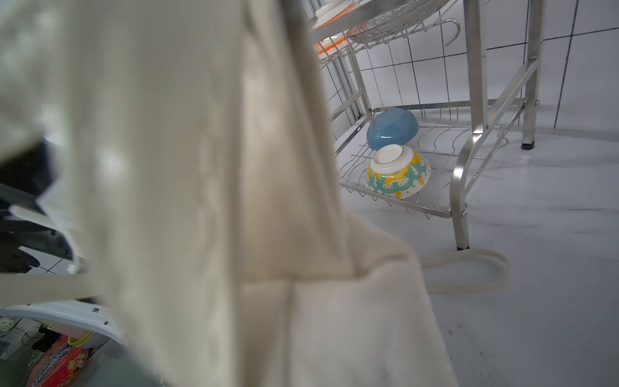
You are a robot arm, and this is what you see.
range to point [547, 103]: 38 centimeters
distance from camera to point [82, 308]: 34 centimeters
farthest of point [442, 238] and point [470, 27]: point [442, 238]
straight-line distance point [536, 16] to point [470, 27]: 17 centimeters
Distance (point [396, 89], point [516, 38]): 27 centimeters
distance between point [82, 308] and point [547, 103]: 84 centimeters
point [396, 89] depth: 62 centimeters
